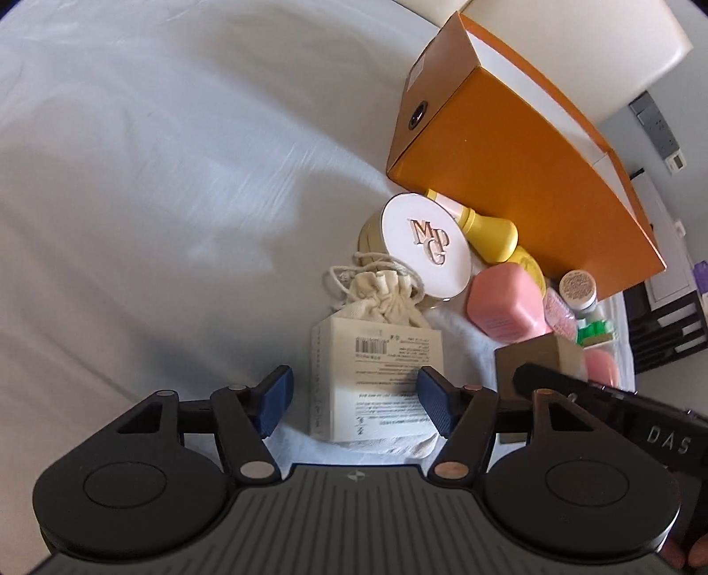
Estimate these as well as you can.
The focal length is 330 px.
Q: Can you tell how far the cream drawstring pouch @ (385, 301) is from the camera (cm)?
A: about 15.9 centimetres
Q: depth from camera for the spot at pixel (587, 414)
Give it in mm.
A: about 72 millimetres
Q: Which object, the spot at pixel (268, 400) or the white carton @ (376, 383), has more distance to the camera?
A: the white carton @ (376, 383)
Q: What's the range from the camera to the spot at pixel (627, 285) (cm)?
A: about 25.9 centimetres
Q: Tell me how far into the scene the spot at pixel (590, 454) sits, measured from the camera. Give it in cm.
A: about 5.4 centimetres
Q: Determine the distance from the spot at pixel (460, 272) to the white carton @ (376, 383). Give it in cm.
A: about 9.3 centimetres
